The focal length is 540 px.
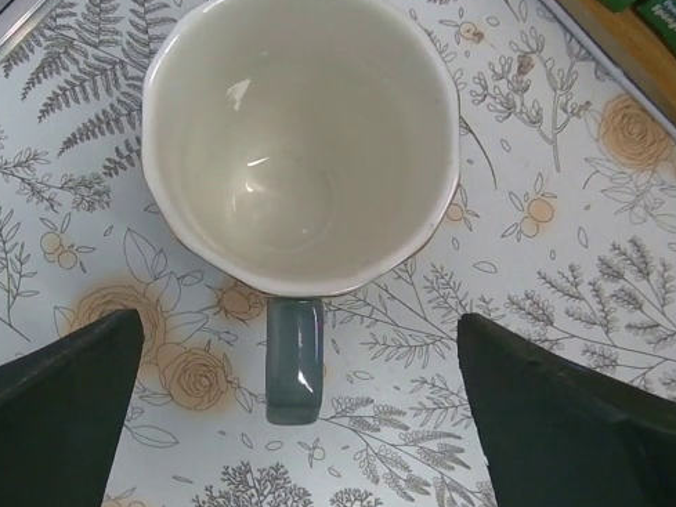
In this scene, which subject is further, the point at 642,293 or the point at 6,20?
the point at 642,293

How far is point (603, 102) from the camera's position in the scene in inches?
10.78

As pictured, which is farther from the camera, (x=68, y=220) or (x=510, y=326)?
(x=510, y=326)

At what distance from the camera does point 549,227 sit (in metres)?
0.264

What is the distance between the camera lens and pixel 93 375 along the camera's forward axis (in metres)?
0.114

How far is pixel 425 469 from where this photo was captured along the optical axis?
0.244 metres

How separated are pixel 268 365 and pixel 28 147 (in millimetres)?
168

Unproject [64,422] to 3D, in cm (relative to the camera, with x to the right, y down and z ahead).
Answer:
(-5.3, 3.3, 10.0)

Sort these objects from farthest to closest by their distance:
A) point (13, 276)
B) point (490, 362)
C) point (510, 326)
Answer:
point (510, 326) → point (13, 276) → point (490, 362)

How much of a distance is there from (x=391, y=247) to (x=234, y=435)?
13.8 centimetres

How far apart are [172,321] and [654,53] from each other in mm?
257

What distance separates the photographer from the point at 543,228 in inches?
10.36

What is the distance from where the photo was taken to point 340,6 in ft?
0.464

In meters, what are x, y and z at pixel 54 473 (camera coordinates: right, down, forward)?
(-0.053, 0.041, 0.096)

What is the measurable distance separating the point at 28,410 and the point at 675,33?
0.293 metres

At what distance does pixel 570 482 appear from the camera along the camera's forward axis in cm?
9.0

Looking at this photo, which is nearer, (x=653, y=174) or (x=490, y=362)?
(x=490, y=362)

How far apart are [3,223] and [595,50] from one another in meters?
0.288

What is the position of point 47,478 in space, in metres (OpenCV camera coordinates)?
(-0.053, 0.041, 0.094)

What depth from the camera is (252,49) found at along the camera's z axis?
0.151 meters

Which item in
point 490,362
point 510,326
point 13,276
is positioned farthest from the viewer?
point 510,326

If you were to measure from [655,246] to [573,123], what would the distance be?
7.2 centimetres

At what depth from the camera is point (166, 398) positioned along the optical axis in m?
0.231
